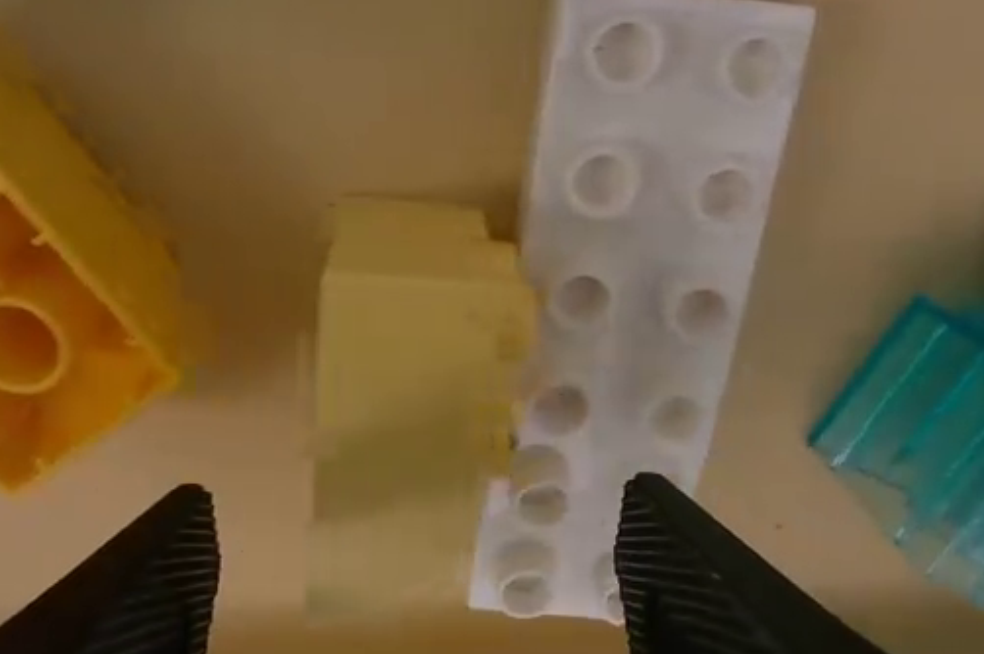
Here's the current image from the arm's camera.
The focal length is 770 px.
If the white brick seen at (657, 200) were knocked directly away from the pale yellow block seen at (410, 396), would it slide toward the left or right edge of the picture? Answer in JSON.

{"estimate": "right"}

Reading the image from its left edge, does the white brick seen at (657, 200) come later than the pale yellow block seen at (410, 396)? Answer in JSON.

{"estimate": "yes"}

